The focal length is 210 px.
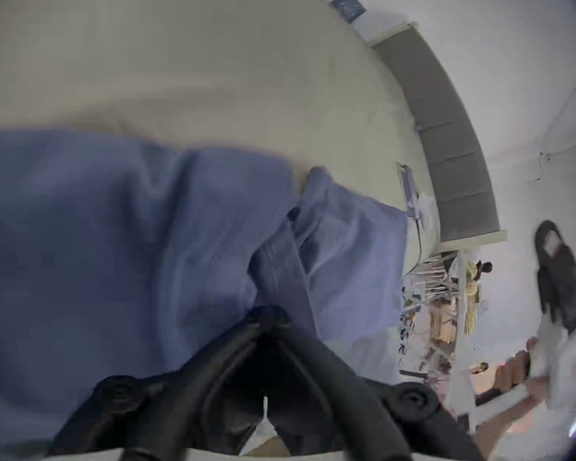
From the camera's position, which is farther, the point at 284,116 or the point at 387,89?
the point at 387,89

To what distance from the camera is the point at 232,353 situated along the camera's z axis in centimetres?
7.2

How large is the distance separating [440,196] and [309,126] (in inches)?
32.33

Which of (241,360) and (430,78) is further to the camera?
(430,78)

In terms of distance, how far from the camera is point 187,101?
110 mm

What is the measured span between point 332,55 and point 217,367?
1.539 feet

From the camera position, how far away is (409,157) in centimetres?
61.5

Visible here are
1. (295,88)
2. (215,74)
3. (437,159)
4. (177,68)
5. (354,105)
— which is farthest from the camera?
(437,159)

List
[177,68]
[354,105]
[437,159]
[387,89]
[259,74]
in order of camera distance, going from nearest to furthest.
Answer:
1. [177,68]
2. [259,74]
3. [354,105]
4. [387,89]
5. [437,159]

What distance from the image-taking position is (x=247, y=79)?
15.1 cm

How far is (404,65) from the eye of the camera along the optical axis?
2.517 feet

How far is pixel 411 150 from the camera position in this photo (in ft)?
2.135

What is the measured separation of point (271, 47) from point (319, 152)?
13.6 centimetres

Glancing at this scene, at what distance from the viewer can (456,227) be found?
720 mm

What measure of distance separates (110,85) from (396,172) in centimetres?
54.6

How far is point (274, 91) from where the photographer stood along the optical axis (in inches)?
6.91

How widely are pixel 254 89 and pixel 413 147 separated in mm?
751

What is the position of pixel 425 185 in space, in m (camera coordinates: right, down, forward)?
(0.523, -0.161, 0.692)

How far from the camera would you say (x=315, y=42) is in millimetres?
272

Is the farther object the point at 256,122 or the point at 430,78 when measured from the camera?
the point at 430,78

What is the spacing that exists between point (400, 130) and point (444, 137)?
0.342 metres

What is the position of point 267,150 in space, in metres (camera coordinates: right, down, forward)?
(-0.016, -0.064, 0.163)

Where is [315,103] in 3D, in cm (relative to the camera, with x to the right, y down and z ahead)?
(3.6, -15.4, 23.0)
